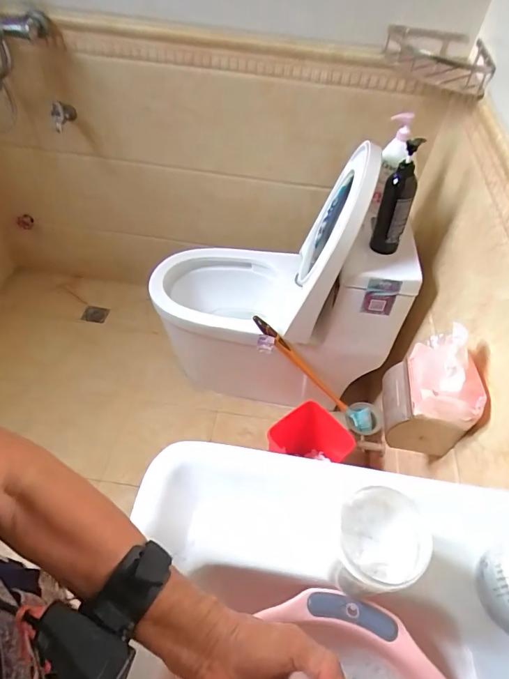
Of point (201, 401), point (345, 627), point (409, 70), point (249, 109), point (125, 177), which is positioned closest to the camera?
point (345, 627)

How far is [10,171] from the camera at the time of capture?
1.337m

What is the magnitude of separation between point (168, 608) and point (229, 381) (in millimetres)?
1076

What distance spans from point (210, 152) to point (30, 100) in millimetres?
632

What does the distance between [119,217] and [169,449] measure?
42.11 inches

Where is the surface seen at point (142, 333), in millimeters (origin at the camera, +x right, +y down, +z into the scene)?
(-406, -21, 1504)

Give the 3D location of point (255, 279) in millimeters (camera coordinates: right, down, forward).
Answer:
(3, -187, 1286)

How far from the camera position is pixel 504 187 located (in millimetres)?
725

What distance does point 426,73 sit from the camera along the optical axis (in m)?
0.916

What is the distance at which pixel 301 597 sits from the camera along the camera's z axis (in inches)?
16.44

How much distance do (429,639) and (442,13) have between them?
1.170m

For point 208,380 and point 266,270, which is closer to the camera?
point 266,270

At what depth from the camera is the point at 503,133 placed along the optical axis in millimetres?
741

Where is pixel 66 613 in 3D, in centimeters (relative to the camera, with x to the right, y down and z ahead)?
(-13.4, 19.6, 29.6)

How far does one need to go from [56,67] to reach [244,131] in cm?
54.6

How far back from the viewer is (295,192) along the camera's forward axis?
1.187 m

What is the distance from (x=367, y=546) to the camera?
16.08 inches

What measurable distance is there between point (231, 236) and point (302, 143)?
1.266ft

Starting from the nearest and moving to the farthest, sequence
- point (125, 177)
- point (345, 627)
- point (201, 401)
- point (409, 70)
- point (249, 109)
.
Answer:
point (345, 627), point (409, 70), point (249, 109), point (125, 177), point (201, 401)

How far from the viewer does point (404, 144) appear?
0.858 metres

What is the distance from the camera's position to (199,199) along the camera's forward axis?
123.6cm

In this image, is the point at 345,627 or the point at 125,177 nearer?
the point at 345,627

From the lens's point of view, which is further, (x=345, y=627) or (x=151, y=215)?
(x=151, y=215)
